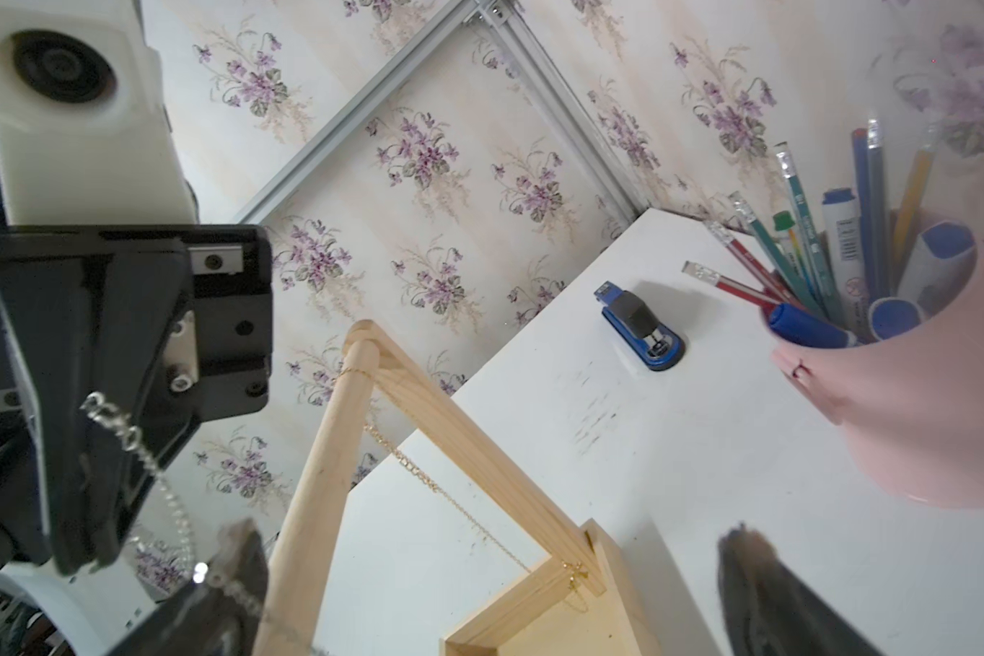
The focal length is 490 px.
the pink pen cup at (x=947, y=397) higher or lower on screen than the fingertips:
higher
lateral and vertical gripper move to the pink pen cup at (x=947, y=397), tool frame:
right: 20.3 centimeters, down: 5.1 centimeters
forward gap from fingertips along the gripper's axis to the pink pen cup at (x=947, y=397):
10.9 centimeters
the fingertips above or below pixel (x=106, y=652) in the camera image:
above
